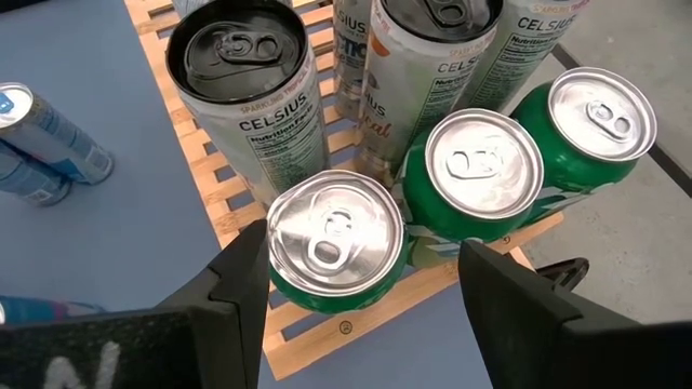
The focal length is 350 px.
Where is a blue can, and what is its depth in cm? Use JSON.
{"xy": [23, 311], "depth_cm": 28.7}
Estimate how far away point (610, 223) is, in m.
1.29
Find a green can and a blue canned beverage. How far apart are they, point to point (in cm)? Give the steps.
Green can: at (587, 118), depth ≈ 16.3 cm
Blue canned beverage: at (37, 130), depth ≈ 33.6 cm
Gap in the image plane ≈ 41.9 cm
Depth gap = 33.6 - 16.3 = 17.3 cm
Distance = √(gap in the image plane² + depth gap²) = √(41.9² + 17.3²) = 45.3 cm
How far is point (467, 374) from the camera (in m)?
0.38
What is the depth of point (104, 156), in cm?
43.1
